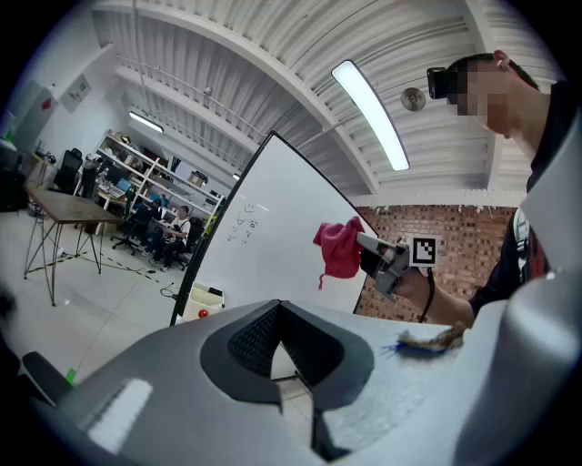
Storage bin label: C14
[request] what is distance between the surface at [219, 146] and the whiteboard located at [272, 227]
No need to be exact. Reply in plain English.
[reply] Looks like 3.2 meters.
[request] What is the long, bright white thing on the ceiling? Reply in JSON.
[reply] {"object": "ceiling light"}
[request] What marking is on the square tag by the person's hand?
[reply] It has a black and white blocky pattern, like a fiducial marker.
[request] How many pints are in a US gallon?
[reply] There are 8 pints in a US gallon.
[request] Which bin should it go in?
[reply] It should go in bin C14.
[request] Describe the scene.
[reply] This is a wide-angle view of a bright indoor workspace with a curved white ceiling. A person on the right holds a gripper device with something pinkish-red at its end, in front of a large board. People are sitting near shelving in the background on the left.
